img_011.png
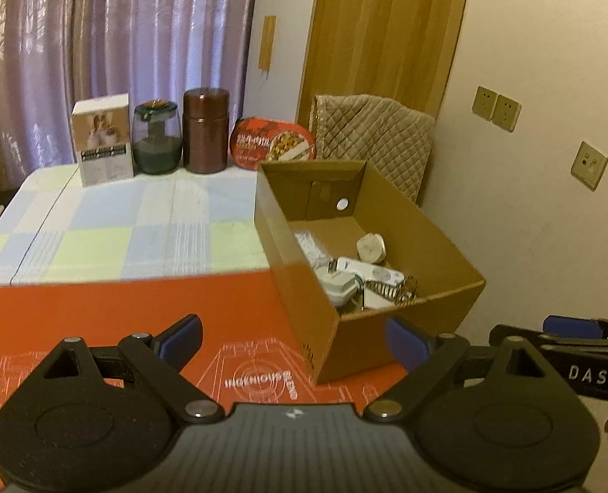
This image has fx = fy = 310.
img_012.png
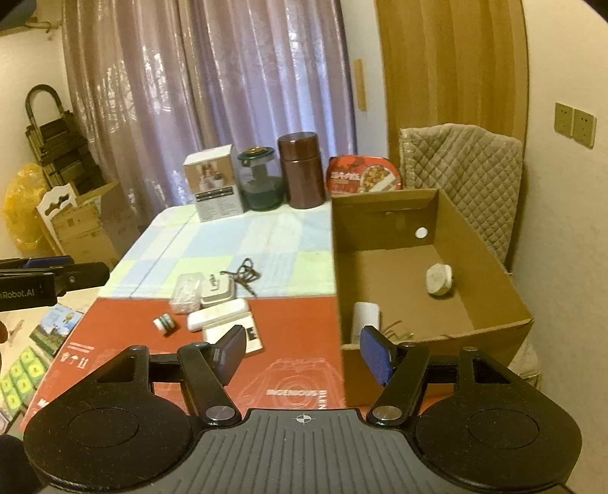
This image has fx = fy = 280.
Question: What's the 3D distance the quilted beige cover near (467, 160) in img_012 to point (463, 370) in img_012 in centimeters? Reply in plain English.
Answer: It comes to 80.7 cm.

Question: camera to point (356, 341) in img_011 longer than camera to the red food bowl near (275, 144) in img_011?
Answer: No

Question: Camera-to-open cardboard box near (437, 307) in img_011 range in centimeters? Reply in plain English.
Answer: About 32.4 cm.

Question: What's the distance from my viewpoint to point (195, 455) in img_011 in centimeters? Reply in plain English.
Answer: 4.5 cm or so.

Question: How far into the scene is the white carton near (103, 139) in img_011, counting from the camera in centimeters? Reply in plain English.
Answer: Somewhere near 54.9 cm.

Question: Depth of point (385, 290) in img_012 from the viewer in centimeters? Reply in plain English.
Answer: Point (385, 290) in img_012 sits about 47.5 cm away.

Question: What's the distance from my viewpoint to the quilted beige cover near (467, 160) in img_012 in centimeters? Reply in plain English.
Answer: It's roughly 67.6 cm from the lens.

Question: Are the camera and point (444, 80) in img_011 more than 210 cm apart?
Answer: No

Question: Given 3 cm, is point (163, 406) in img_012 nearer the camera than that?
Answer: No

